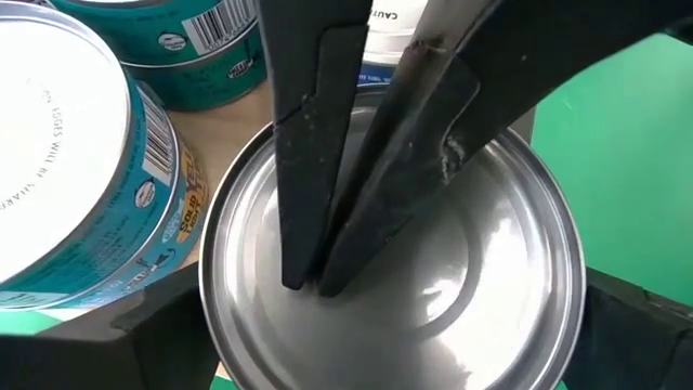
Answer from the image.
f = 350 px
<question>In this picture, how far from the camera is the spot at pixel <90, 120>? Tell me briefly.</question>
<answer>The z-distance from the camera to the spot at pixel <90, 120> is 9.1 centimetres.</answer>
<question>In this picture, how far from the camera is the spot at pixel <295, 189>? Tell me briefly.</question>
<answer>The z-distance from the camera to the spot at pixel <295, 189> is 6.2 centimetres.</answer>
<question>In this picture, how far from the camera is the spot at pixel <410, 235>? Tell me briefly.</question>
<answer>The z-distance from the camera to the spot at pixel <410, 235> is 8.4 centimetres.</answer>
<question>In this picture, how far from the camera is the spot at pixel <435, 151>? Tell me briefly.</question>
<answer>The z-distance from the camera to the spot at pixel <435, 151> is 5.4 centimetres.</answer>
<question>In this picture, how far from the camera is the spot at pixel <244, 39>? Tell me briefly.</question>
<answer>The z-distance from the camera to the spot at pixel <244, 39> is 13.6 centimetres.</answer>
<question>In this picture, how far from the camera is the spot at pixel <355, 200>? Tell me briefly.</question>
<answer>The z-distance from the camera to the spot at pixel <355, 200> is 6.5 centimetres.</answer>
